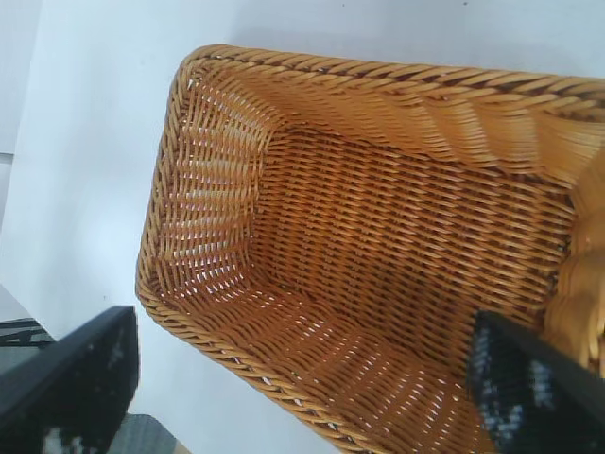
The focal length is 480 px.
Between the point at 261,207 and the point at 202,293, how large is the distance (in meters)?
0.081

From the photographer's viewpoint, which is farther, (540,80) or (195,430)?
(195,430)

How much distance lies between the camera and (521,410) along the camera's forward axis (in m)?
0.099

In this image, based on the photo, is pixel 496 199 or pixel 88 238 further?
pixel 88 238

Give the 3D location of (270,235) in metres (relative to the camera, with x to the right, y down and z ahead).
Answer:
(-0.027, 0.015, 0.371)

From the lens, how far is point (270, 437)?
0.365m

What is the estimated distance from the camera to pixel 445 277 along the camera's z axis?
0.296 m

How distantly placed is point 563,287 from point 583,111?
0.351ft

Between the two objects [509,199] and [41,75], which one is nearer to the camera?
[509,199]

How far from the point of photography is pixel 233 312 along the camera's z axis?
0.323 meters

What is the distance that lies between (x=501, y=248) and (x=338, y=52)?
7.13 inches

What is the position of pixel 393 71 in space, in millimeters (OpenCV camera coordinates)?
(42, -69, 233)

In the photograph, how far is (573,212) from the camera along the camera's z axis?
10.27 inches

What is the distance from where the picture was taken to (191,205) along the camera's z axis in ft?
1.090

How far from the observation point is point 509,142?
0.247 metres

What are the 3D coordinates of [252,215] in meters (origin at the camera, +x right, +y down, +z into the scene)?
(-0.041, -0.001, 0.378)

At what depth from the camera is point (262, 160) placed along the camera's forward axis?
373 mm

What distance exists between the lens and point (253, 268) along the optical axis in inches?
14.89

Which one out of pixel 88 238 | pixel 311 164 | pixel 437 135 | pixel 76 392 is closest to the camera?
pixel 76 392

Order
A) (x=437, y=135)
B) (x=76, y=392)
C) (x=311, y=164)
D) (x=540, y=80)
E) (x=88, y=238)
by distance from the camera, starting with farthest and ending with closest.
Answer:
(x=88, y=238)
(x=311, y=164)
(x=437, y=135)
(x=540, y=80)
(x=76, y=392)

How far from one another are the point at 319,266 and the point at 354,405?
11.4 cm

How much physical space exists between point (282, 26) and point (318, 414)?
0.291m

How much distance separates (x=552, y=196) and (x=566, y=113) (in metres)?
0.087
